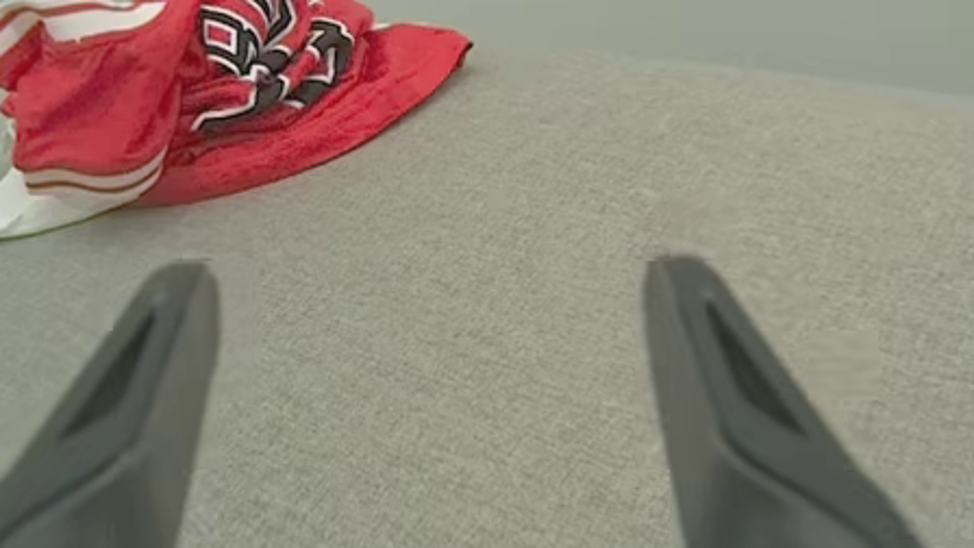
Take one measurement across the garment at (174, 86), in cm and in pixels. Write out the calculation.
True span ≈ 21.7 cm
Edge pixels: (10, 119), (453, 31)
Span in the image = √((453 − 10)² + (119 − 31)²) = 452 px
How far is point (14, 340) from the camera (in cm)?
41.7
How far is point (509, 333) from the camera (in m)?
0.351
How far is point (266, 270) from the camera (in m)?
0.414
